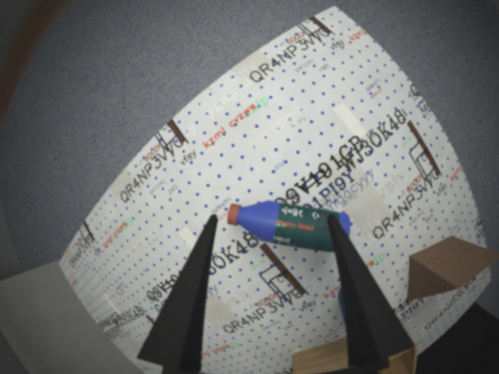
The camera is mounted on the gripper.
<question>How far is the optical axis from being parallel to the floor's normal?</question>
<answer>9°.</answer>
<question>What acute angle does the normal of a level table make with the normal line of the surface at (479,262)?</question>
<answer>90°.</answer>
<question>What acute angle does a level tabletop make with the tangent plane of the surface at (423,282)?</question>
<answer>90°.</answer>
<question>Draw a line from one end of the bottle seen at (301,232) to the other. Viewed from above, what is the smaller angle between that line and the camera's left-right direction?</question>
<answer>10°.</answer>
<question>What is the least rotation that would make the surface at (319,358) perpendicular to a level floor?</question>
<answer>0°.</answer>
